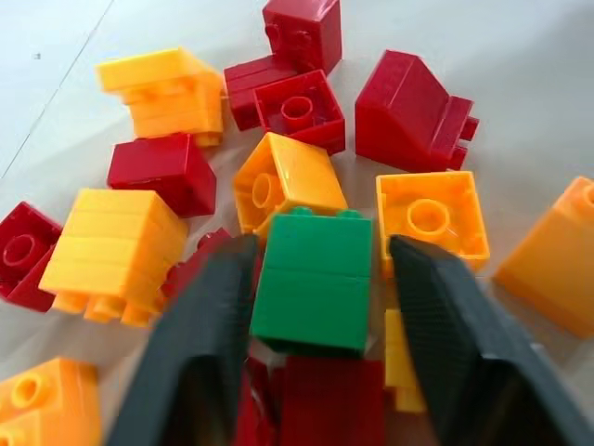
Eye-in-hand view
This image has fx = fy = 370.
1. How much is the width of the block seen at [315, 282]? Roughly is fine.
29 millimetres
